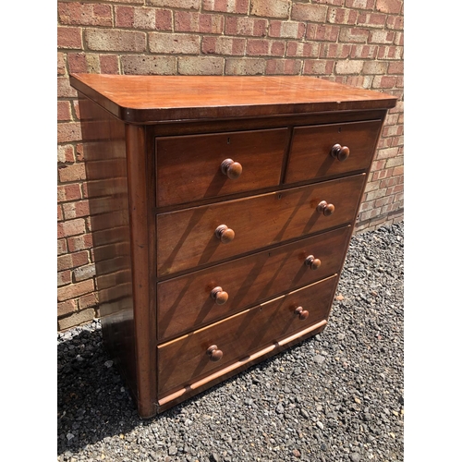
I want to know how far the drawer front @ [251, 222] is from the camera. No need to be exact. 1.9 metres, roughly.
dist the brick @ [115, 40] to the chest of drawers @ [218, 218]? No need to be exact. Somewhere around 0.8 metres.
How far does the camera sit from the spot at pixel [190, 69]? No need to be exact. Estimated at 2.3 metres.
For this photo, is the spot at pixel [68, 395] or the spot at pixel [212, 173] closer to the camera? The spot at pixel [212, 173] is nearer the lens.
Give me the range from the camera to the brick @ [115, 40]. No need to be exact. Roughly 2.1 metres.
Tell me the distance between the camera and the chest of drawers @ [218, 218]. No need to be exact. Roughly 1.8 metres from the viewpoint.
